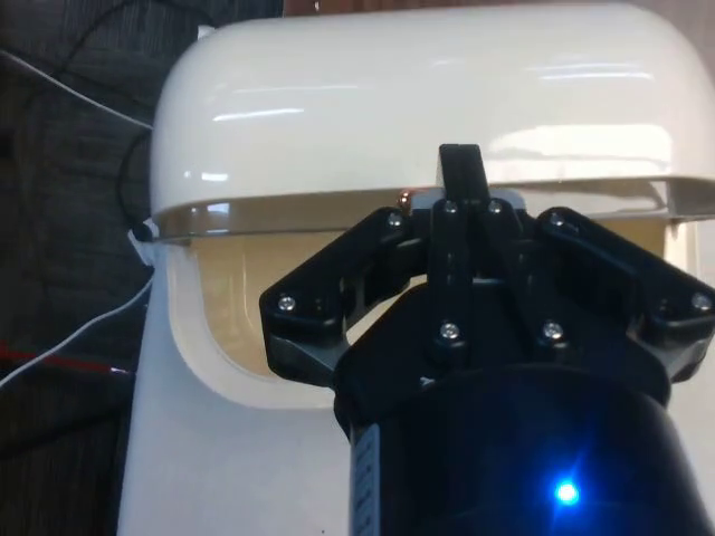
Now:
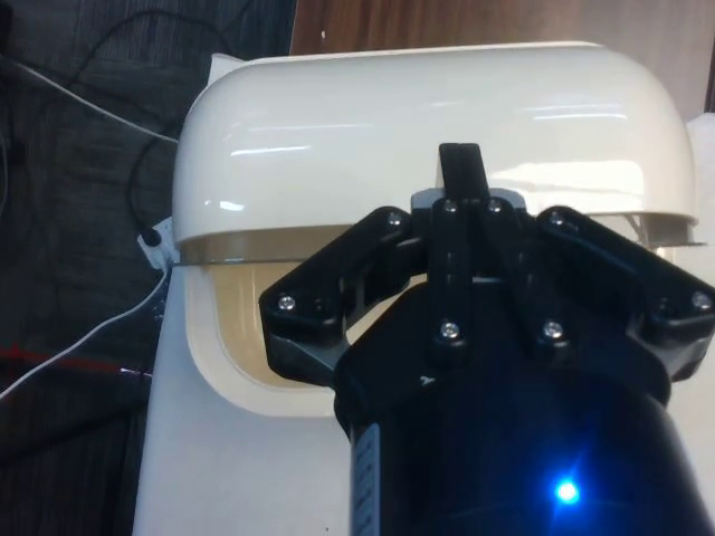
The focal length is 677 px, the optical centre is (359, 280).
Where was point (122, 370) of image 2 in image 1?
[112, 369]
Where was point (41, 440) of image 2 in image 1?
[25, 439]
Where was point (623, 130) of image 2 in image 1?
[646, 89]
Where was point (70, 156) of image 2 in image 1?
[59, 149]
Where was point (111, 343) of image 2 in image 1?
[101, 340]
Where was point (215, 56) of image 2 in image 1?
[201, 28]
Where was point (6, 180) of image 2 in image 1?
out of view
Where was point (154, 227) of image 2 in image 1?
[145, 221]
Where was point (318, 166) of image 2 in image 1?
[310, 131]
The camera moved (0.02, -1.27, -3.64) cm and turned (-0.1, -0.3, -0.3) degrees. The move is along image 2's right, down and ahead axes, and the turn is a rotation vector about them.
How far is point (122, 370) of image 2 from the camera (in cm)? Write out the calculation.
Same point in image 1: (112, 369)
Lens distortion: small
Corrected for the turn = (112, 369) rotated by (0.1, 0.3, 0.3) degrees = (116, 366)
Parallax in x = 116 - 122 = -6 px, too small to triangulate
Depth by eye ≈ 149.3 cm
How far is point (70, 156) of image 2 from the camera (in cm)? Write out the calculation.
Same point in image 1: (59, 149)
Lens distortion: small
Corrected for the turn = (59, 149) rotated by (0.1, 0.3, 0.3) degrees = (64, 147)
Parallax in y = 147 - 156 = -9 px, too small to triangulate
Depth by eye ≈ 153.1 cm
